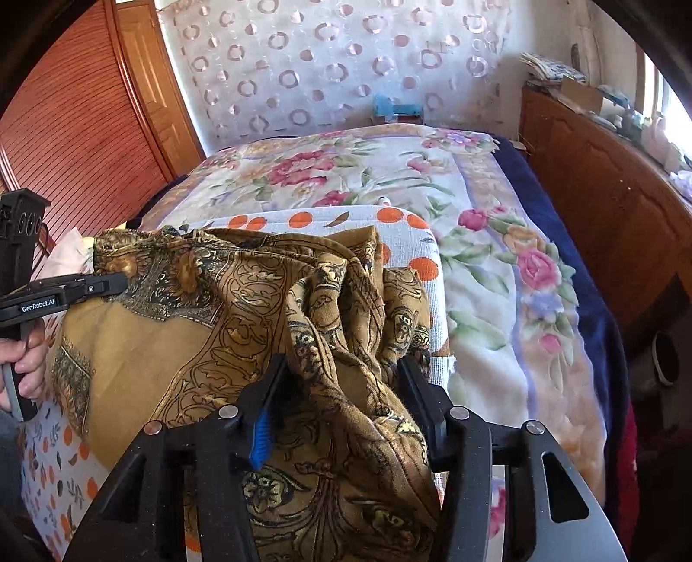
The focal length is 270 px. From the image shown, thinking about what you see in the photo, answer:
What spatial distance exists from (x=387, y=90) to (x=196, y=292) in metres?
1.816

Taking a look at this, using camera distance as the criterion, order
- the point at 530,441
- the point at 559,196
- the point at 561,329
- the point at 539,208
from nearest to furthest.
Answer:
1. the point at 530,441
2. the point at 561,329
3. the point at 539,208
4. the point at 559,196

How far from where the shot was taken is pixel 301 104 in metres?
1.520

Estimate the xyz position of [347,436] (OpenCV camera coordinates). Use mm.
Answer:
(0, 46, 78)

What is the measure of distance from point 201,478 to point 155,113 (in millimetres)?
2198

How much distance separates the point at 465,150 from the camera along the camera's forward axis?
85.5 cm

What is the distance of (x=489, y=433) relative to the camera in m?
0.061

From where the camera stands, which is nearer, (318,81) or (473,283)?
(473,283)

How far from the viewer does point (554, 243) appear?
52.7cm

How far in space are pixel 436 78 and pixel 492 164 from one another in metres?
0.981

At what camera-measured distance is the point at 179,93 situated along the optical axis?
135.3 centimetres

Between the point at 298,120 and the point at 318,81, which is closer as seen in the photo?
the point at 318,81

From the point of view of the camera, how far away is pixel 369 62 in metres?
1.228

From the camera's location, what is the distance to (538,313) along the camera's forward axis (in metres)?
0.429

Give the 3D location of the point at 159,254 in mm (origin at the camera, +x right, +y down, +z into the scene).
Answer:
(-160, -33, 191)

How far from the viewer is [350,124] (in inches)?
63.43

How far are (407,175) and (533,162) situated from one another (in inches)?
46.02

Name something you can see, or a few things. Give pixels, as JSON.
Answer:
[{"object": "wooden louvred door", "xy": [86, 129]}, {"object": "garment", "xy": [207, 328]}]
